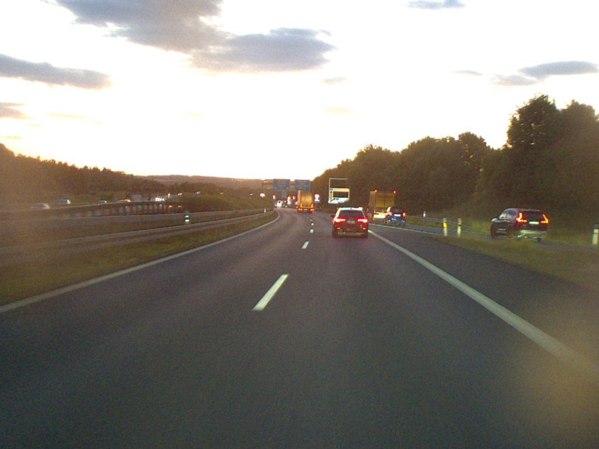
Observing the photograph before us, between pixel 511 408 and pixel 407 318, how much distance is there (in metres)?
4.87

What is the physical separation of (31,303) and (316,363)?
6.62 meters

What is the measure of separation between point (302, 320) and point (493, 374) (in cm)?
395

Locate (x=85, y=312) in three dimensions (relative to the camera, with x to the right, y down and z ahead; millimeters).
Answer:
(-2991, 1177, 11922)

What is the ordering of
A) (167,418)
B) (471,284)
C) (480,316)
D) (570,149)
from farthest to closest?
1. (570,149)
2. (471,284)
3. (480,316)
4. (167,418)

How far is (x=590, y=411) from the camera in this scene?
243 inches

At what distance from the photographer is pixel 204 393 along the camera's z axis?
686 cm

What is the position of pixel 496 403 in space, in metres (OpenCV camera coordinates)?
(1.54, 1.34, 6.43)

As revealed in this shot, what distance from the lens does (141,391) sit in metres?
7.06

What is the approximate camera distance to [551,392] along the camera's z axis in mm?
6783

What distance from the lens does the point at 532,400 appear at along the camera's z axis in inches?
257

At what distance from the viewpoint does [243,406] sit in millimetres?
6462

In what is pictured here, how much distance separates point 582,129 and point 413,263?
1676 inches

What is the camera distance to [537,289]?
15.5 metres

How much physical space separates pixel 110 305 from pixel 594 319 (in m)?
7.14

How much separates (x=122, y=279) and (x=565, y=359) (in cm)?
1081

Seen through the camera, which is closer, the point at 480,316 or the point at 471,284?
the point at 480,316

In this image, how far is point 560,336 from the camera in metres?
9.66

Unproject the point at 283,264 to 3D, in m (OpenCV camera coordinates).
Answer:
(-0.41, 1.00, 21.67)

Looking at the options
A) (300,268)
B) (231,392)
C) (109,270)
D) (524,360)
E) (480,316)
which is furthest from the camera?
(300,268)

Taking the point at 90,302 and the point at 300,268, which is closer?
the point at 90,302

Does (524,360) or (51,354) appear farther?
(51,354)

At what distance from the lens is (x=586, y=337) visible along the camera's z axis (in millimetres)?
9731
